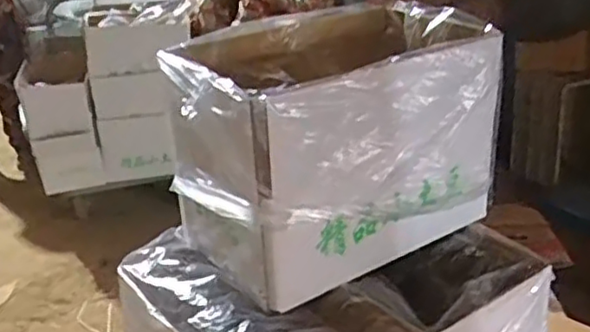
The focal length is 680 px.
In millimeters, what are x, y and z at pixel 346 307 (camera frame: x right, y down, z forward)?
(68, 185, 888)

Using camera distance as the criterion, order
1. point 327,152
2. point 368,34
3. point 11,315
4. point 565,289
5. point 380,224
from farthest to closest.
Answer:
1. point 11,315
2. point 565,289
3. point 368,34
4. point 380,224
5. point 327,152

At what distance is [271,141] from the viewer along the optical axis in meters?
0.784

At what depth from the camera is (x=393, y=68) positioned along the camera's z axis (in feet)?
2.778

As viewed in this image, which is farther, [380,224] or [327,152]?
[380,224]

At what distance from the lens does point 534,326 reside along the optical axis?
975 millimetres

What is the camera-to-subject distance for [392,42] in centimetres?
109.6

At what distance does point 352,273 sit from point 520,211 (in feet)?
5.884

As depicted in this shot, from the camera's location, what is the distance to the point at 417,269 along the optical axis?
1037 mm

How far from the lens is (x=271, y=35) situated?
3.420 feet

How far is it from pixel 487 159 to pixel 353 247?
0.849 feet

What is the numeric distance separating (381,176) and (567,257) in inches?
63.23

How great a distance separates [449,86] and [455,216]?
7.89 inches

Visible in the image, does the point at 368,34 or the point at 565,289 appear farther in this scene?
the point at 565,289

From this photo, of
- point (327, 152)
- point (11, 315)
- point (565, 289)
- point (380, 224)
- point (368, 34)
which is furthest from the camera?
point (11, 315)

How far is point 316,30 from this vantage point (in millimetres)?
1055

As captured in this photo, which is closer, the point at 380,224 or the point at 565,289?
the point at 380,224

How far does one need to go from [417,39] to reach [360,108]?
0.330 meters

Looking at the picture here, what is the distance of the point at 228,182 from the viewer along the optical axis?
83.6cm

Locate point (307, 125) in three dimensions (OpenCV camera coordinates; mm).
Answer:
(15, -48, 799)

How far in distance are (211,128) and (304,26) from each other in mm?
318

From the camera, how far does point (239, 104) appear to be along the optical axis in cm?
76.2

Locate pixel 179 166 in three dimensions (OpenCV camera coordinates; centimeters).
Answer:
(-16.6, 0.1, 97.4)
